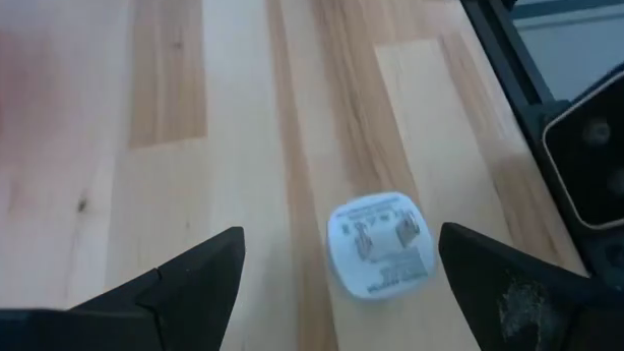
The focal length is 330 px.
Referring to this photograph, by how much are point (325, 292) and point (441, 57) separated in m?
0.127

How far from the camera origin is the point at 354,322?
0.391 feet

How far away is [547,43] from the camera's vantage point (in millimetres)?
1210

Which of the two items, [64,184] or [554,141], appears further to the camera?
[64,184]

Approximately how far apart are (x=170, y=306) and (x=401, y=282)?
61 mm

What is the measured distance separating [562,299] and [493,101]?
117 mm

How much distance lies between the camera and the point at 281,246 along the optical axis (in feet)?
0.431

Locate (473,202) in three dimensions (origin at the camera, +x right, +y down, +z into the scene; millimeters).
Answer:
(67, 11, 135)

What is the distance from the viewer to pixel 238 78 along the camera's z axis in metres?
0.165

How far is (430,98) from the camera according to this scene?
15.6 cm

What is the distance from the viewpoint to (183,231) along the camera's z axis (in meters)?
0.136

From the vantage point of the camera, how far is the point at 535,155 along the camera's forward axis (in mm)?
140

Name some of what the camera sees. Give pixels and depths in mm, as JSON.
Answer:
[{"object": "small white-topped teal charger block", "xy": [380, 243], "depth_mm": 95}]

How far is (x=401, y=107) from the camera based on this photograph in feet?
0.507

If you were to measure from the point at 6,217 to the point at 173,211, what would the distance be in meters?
0.073

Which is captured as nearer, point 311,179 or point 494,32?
point 311,179

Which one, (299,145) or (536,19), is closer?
(299,145)

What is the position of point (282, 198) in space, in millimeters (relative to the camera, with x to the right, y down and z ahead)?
(-13, 10, 139)
